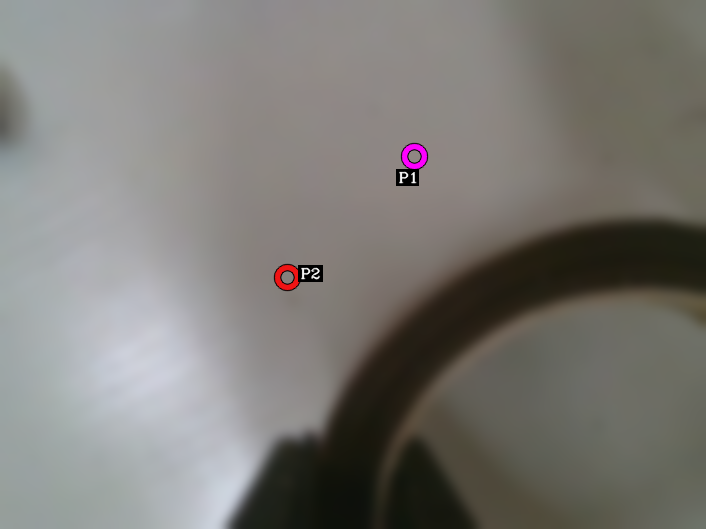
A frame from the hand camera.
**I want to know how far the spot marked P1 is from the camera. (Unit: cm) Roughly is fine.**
About 12 cm

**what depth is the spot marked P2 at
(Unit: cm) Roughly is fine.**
About 13 cm

